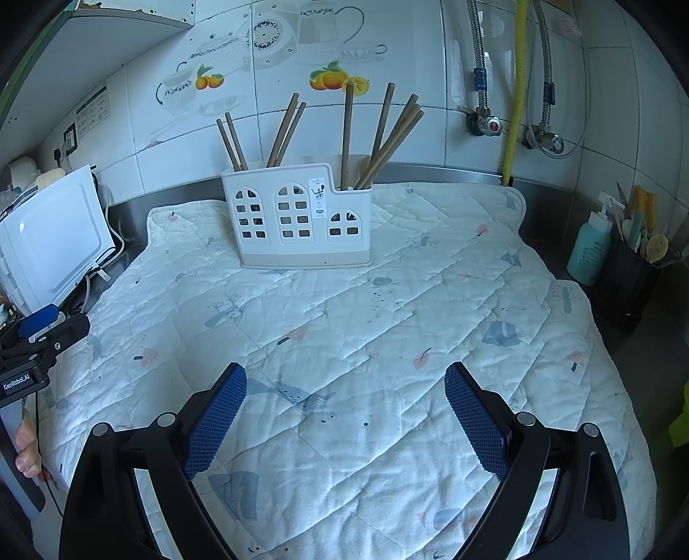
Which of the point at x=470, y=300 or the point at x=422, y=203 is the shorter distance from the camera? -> the point at x=470, y=300
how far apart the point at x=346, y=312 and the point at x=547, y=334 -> 23.3 centimetres
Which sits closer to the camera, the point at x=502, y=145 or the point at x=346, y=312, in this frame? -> the point at x=346, y=312
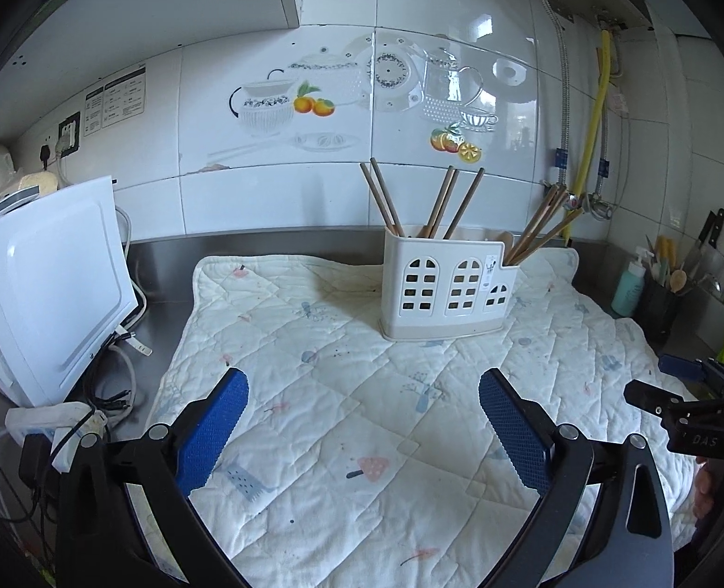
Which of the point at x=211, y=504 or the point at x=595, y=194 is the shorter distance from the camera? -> the point at x=211, y=504
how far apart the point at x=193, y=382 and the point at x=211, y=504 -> 15.8 centimetres
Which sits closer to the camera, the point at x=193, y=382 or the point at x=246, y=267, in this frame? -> the point at x=193, y=382
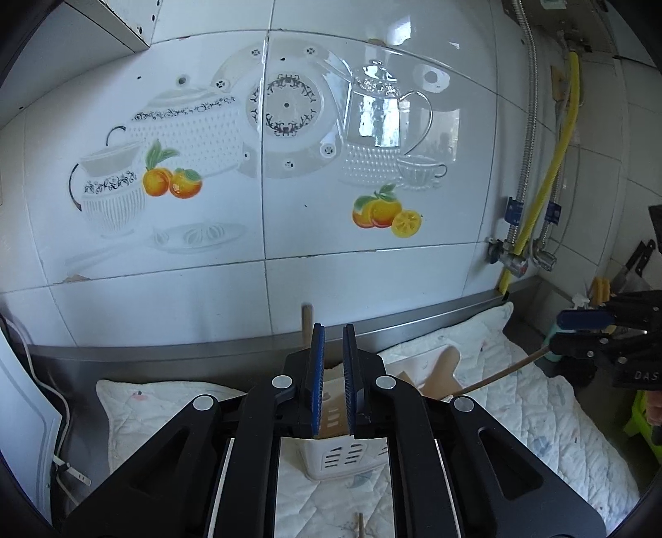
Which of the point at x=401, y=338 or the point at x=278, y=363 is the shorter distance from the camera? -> the point at x=278, y=363
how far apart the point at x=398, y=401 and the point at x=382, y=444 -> 20.7 centimetres
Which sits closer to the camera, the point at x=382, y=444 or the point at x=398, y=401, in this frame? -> the point at x=398, y=401
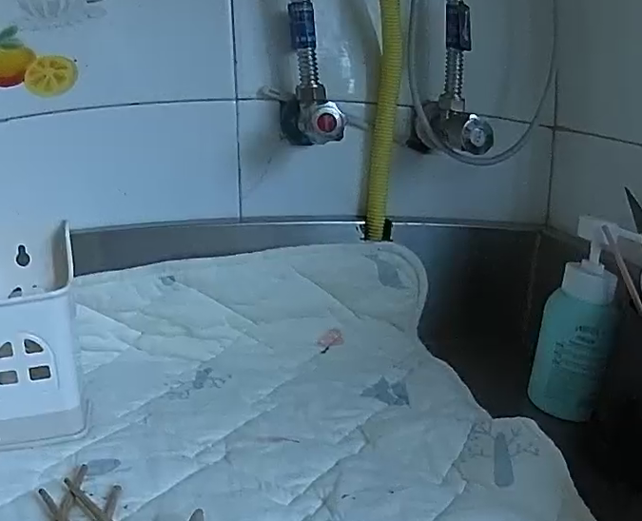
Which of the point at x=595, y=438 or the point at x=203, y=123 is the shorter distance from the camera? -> the point at x=595, y=438
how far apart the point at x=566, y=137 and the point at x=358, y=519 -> 45.6 centimetres
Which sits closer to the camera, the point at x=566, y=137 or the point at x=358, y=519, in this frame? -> the point at x=358, y=519
